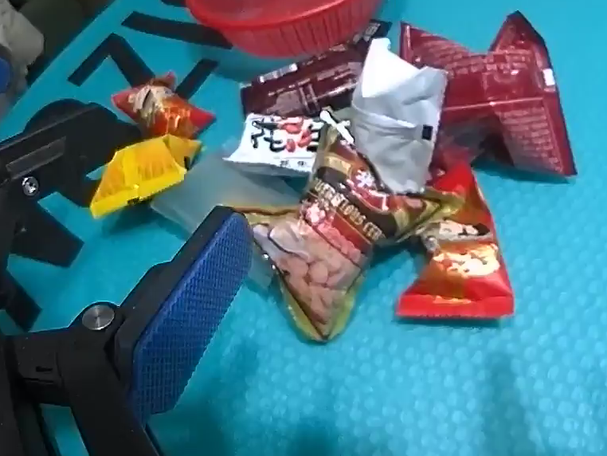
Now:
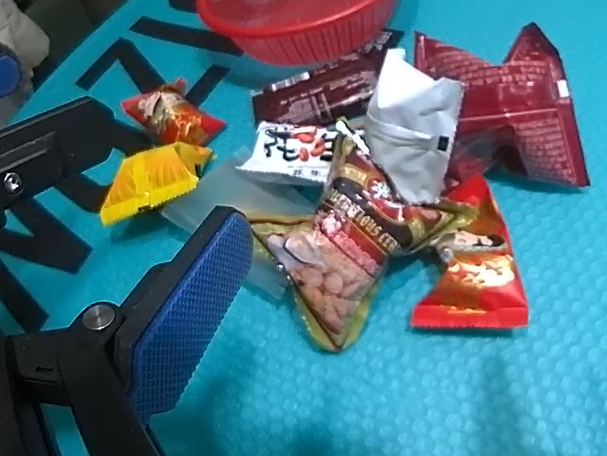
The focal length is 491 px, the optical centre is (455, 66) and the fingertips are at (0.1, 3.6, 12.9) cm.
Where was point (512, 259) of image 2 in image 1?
[497, 248]
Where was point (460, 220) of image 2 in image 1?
[446, 209]
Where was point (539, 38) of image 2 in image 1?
[525, 27]
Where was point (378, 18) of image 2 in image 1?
[366, 9]
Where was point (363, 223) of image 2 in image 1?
[347, 212]
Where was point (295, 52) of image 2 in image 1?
[284, 43]
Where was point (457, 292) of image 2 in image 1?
[443, 282]
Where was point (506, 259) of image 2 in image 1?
[491, 248]
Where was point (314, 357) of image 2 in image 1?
[302, 347]
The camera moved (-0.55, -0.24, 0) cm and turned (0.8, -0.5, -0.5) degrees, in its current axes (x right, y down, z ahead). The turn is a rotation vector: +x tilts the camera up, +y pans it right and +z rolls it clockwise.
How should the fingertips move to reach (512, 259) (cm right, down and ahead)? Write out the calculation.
In image 1: (497, 248)
Lens distortion: too large to triangulate
Estimated depth ≈ 21.3 cm
Right of the camera ≈ 2.6 cm
Down from the camera ≈ 8.9 cm
From the fingertips = (right, down, depth) - fingertips = (2.6, 8.9, 21.3) - (0.1, 3.6, 12.9) = (2.5, 5.3, 8.4) cm
Between the fingers? no
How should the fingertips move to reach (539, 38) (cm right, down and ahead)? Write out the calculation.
In image 1: (525, 27)
Lens distortion: small
Corrected for the turn = (525, 27) rotated by (-0.8, 0.5, 0.5) degrees = (530, 34)
Shift in x = 530 - 539 = -9 px, too small to triangulate
Estimated depth ≈ 26.6 cm
Right of the camera = (x - centre x) × depth / focal length = (539 - 455) × 26.6 / 491 = 4.6 cm
Down from the camera = (y - centre y) × depth / focal length = (38 - 66) × 26.6 / 491 = -1.5 cm
From the fingertips = (right, down, depth) - fingertips = (4.6, -1.5, 26.6) - (0.1, 3.6, 12.9) = (4.5, -5.1, 13.7) cm
Between the fingers? no
